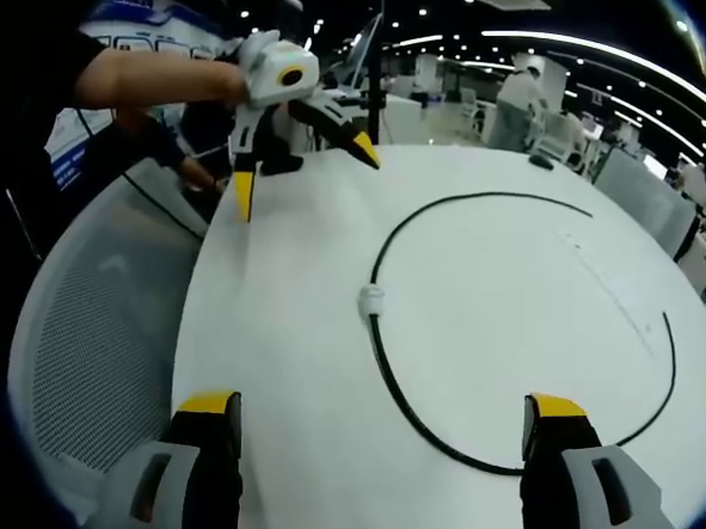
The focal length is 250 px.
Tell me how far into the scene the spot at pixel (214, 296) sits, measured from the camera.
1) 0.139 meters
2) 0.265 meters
2) 0.265 meters
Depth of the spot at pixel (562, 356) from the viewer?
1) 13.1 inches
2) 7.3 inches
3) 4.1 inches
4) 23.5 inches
2) 7.3 inches
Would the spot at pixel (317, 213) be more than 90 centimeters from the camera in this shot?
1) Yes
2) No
2) No
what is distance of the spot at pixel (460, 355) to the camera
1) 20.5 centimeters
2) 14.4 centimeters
1) 20.5 centimeters
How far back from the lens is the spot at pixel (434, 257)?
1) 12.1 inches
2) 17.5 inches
1) 12.1 inches
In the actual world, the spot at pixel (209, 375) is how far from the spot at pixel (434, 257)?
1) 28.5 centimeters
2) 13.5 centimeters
1) 28.5 centimeters
